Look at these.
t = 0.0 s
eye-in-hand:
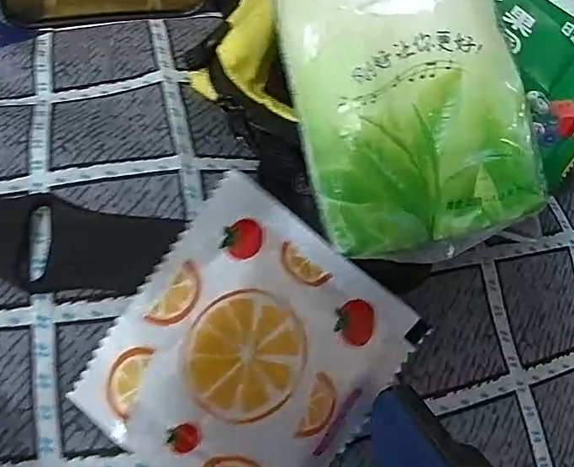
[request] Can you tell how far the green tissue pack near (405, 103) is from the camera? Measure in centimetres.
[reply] about 11.1 cm
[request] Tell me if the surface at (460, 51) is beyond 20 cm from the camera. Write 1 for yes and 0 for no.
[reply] 0
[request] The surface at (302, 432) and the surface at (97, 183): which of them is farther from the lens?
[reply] the surface at (97, 183)
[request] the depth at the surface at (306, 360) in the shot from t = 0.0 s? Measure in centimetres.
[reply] about 11.3 cm
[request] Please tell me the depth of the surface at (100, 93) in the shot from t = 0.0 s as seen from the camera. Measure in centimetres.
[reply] about 15.5 cm
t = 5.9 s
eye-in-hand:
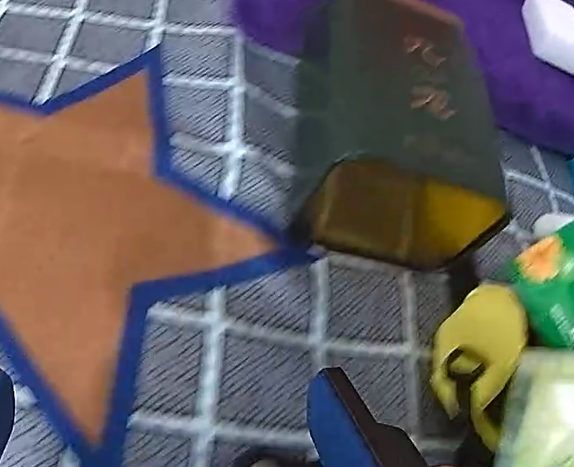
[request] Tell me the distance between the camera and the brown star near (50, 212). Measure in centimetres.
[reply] about 18.1 cm
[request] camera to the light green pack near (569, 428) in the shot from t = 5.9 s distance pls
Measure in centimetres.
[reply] about 15.7 cm
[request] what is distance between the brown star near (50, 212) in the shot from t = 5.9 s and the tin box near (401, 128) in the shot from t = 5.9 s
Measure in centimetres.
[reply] about 13.4 cm
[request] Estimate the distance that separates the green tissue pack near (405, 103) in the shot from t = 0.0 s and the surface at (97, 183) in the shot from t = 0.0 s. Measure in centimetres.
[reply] about 8.5 cm
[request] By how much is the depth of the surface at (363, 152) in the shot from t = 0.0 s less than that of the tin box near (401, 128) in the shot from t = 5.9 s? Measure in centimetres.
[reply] 7.2 cm
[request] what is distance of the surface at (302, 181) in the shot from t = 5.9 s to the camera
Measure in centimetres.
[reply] about 21.1 cm
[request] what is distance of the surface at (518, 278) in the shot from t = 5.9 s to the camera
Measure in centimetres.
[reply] about 20.7 cm
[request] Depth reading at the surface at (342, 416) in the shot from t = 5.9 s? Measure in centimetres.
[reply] about 9.9 cm
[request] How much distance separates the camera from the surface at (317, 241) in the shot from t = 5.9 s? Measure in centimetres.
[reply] about 21.9 cm
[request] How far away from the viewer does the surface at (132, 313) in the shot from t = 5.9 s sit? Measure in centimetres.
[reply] about 17.6 cm
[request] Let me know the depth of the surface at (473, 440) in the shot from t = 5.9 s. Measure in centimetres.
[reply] about 18.2 cm
